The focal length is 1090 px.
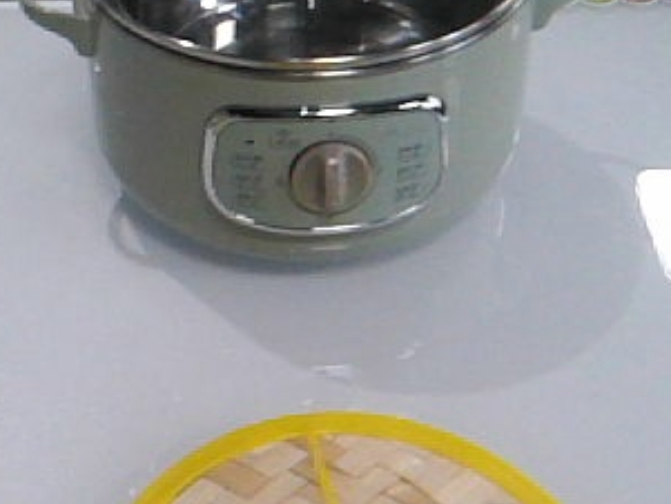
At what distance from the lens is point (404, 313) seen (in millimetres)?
597

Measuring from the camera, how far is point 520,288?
2.019ft

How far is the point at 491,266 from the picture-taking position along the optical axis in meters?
0.628

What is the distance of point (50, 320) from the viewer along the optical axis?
0.581 meters

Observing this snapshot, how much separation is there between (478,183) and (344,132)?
0.109 metres

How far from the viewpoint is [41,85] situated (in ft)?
2.415

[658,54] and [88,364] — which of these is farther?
[658,54]

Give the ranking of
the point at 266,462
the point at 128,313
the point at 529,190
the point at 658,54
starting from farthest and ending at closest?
the point at 658,54
the point at 529,190
the point at 128,313
the point at 266,462

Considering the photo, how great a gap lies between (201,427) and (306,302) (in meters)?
0.102

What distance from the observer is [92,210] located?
2.120ft

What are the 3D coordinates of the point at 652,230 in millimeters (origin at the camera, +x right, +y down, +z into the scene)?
(178, -11, 653)

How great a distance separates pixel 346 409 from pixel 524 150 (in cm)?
23.8

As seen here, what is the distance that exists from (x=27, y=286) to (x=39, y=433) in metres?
0.105

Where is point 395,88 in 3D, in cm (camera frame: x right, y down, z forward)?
(2.8, -7.7, 52.5)

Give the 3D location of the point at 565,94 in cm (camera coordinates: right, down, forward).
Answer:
(14.8, -10.2, 74.9)

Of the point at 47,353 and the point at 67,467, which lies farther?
the point at 47,353

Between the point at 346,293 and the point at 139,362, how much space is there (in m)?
0.121

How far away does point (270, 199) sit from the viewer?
548 mm

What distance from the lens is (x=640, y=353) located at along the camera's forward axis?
23.04 inches

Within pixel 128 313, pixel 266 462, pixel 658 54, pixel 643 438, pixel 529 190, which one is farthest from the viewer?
pixel 658 54

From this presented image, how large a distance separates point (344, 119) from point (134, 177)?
0.135 meters

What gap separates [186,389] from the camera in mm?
551

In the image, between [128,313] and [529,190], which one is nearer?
[128,313]
